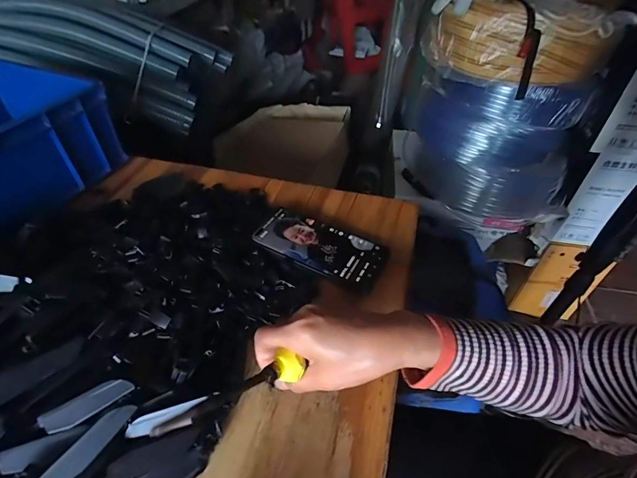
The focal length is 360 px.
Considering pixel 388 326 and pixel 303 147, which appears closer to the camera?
pixel 388 326

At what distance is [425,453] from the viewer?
414 mm

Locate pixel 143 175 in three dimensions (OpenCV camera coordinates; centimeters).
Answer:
(-27.1, -9.7, 56.3)

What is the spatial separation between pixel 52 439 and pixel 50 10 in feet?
2.918

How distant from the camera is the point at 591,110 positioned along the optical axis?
2.521ft

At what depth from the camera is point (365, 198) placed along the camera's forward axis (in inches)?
20.53

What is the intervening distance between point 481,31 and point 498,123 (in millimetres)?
186

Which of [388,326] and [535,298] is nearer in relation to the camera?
[388,326]

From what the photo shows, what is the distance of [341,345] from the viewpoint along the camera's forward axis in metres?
0.265

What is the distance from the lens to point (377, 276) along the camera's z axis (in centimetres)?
40.7

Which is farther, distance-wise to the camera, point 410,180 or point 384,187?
point 384,187

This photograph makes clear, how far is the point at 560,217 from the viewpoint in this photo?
34.76 inches

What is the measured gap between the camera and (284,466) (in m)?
0.282

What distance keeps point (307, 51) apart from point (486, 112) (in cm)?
176.3

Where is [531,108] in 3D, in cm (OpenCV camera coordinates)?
(43.5, -26.5, 73.1)

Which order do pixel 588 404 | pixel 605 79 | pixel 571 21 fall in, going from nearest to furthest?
pixel 588 404, pixel 571 21, pixel 605 79

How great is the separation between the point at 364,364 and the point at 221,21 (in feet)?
5.341

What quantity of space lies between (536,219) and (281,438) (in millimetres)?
831

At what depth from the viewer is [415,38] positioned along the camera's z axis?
3.433 ft

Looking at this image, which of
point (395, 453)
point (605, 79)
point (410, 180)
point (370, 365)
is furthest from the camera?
point (410, 180)

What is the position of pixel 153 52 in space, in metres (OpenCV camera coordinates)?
(-0.349, -0.394, 0.776)

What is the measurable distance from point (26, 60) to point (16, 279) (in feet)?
2.054

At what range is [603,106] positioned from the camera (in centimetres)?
76.3
